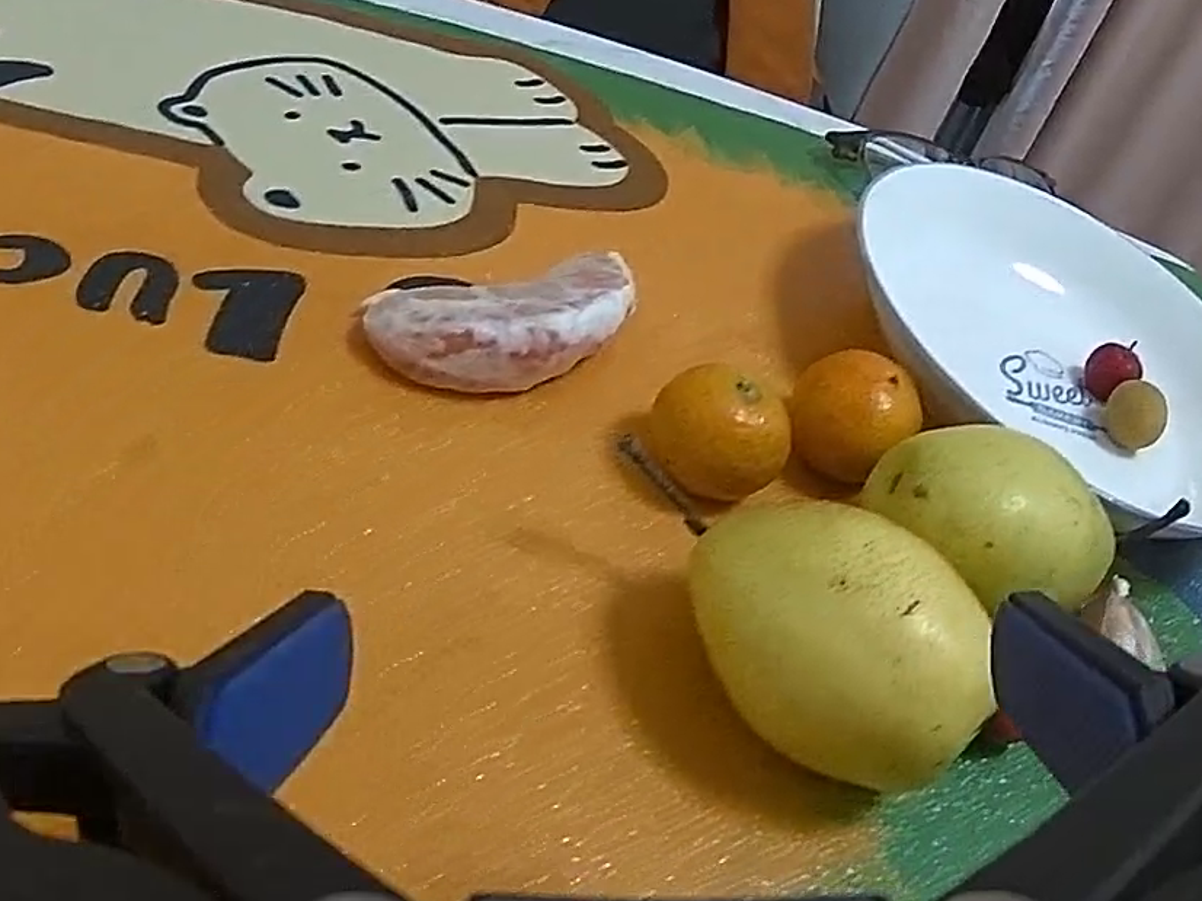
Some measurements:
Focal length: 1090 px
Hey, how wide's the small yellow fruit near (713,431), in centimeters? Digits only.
4.0
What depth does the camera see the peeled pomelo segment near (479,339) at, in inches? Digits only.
11.7
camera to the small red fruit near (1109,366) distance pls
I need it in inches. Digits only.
16.4
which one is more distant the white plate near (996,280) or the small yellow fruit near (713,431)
white plate
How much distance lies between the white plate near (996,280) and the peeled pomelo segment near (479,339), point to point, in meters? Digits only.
0.246
